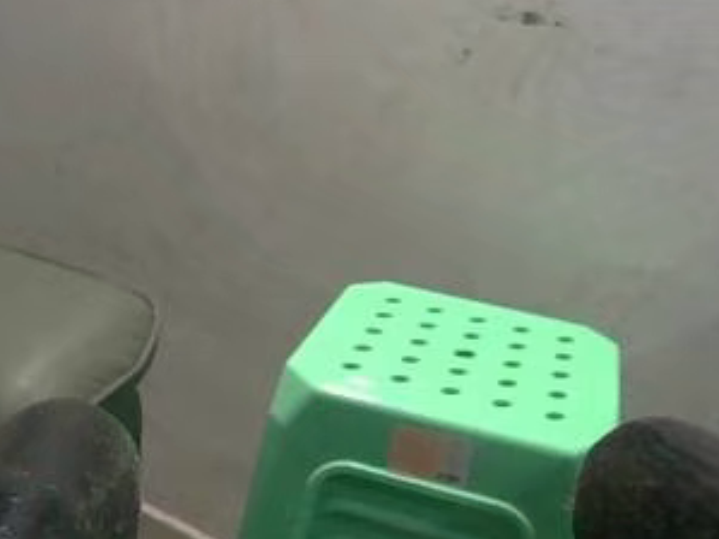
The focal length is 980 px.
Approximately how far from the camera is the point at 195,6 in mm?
1100

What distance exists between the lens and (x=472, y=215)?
3.276 feet

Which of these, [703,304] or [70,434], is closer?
[70,434]

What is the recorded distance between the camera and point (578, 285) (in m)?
0.97

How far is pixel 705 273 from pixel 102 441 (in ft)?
2.92

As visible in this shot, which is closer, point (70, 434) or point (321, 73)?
point (70, 434)

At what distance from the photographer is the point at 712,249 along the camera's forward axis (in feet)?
2.98

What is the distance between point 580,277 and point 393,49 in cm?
29.1

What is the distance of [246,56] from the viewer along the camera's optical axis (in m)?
1.08

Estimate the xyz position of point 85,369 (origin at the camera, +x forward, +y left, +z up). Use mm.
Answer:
(790, 227, -82)

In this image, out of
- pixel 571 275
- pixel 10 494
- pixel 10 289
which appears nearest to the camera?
pixel 10 494

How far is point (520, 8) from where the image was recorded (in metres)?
0.94

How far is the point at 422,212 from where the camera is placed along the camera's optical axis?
1023 mm

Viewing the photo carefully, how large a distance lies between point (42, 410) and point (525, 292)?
3.011 feet

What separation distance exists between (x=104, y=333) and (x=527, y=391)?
0.35 meters

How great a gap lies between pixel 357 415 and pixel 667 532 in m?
0.64

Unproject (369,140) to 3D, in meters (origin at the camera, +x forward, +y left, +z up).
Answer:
(1.034, -0.008, 0.131)

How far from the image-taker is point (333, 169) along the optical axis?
1.06 m

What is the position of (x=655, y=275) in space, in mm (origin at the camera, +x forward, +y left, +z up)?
(933, -274, -8)

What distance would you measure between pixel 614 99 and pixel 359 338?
1.081ft

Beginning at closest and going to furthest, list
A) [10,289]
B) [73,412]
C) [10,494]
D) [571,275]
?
[10,494] < [73,412] < [10,289] < [571,275]

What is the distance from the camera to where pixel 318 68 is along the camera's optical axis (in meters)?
1.04

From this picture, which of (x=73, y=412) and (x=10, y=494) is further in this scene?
(x=73, y=412)
